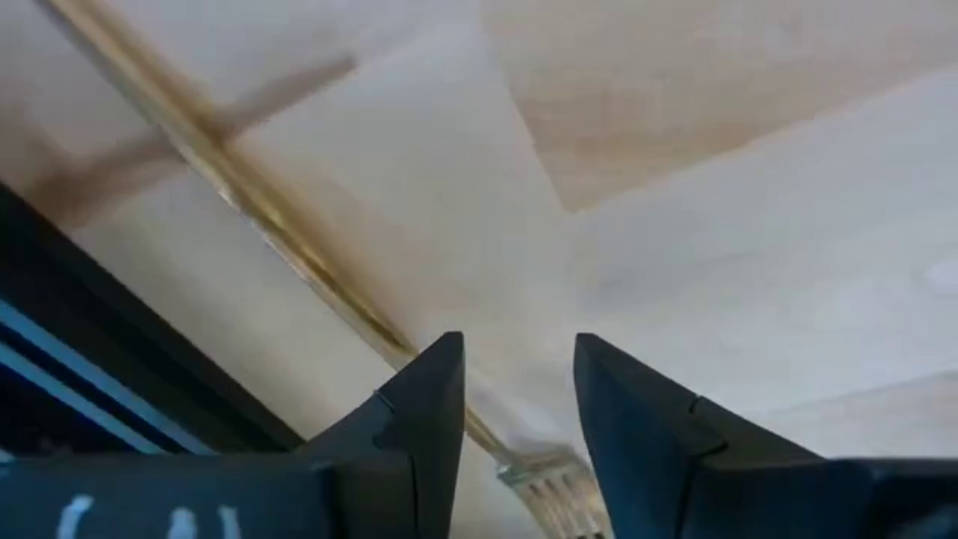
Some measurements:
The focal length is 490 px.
Operator: How far do you have to raise or lower the gripper, in its own frame, to point straight at the long-handled fork located at (550, 478) (m)? No need to be exact. Leave out the unit. Use signs: + is down.
Robot: 0.08
Operator: What is the remaining forward travel for the fingers to reach the long-handled fork located at (550, 478) (m)? No need to be exact. Leave out the unit.
Robot: 0.05
